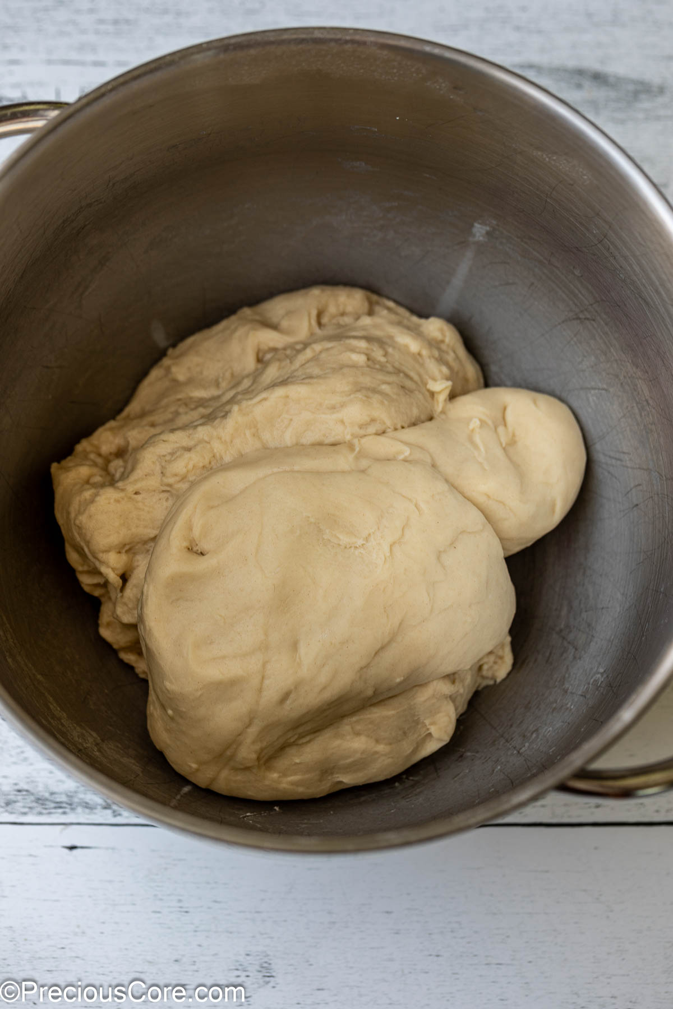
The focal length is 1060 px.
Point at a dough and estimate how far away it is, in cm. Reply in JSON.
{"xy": [315, 538], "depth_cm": 32.5}
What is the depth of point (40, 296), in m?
0.33
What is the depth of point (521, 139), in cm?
32.4
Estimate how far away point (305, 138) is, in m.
0.34
